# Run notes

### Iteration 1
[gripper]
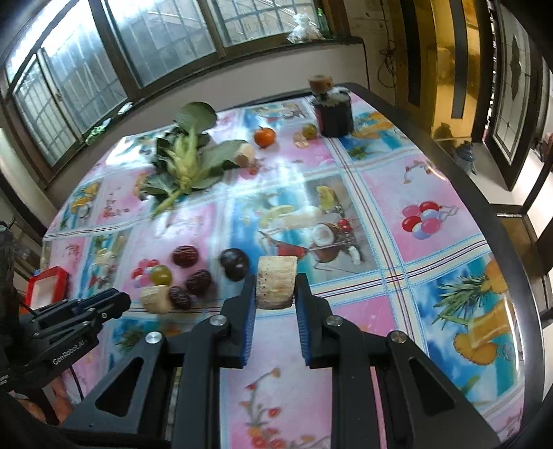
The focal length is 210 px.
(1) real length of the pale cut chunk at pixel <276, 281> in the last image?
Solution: Somewhere around 29 millimeters.
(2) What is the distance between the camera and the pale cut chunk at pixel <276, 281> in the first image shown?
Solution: Roughly 102 millimeters.

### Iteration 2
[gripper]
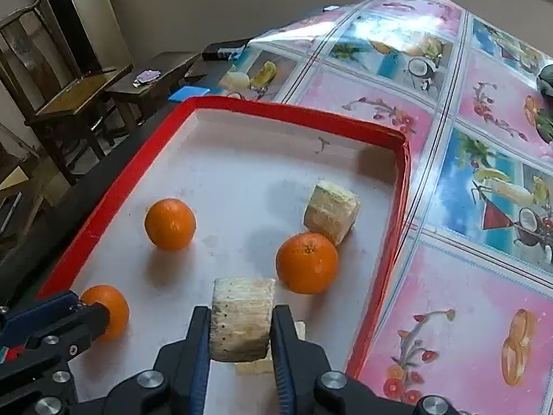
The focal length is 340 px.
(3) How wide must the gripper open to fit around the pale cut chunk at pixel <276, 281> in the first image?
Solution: I'd say 19 millimeters.
